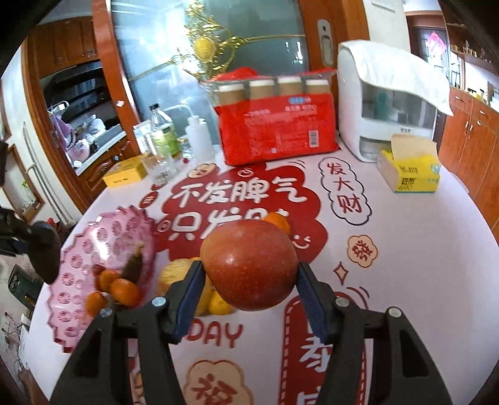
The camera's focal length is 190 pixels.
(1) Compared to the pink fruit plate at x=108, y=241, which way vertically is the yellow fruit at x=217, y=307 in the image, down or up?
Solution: down
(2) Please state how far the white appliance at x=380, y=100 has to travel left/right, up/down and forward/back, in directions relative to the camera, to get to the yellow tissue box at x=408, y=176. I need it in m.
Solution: right by 0.03, down by 0.17, back by 0.01
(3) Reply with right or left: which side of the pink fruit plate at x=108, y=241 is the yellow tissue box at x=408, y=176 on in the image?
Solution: right
